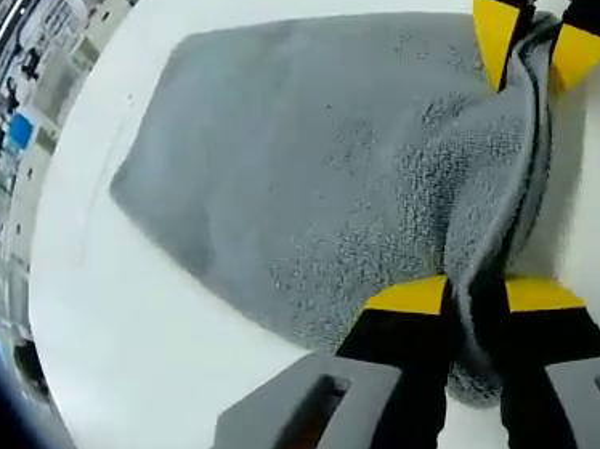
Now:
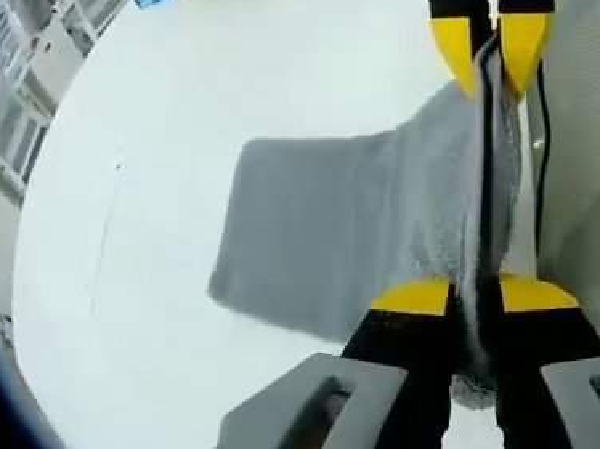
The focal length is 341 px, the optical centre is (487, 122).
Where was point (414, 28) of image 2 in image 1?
out of view
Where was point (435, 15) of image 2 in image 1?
moved
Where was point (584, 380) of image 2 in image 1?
on the gripper
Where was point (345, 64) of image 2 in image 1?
out of view
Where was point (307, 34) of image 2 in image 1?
out of view
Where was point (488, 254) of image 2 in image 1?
on the gripper
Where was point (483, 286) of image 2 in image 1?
on the gripper
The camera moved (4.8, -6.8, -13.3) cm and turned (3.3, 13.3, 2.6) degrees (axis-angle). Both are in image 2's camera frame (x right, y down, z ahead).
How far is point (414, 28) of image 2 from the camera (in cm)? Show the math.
In image 1: out of view, so can't triangulate
Estimated depth: about 43.0 cm
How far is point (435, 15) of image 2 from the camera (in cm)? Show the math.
In image 1: it moved, so can't triangulate
Estimated depth: about 15.2 cm
